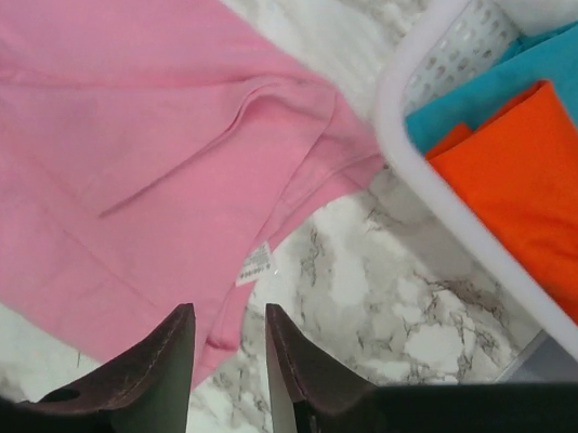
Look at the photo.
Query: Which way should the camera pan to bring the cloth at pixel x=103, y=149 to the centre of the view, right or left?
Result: Left
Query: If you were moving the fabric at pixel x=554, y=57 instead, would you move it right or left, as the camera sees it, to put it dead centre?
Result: Left
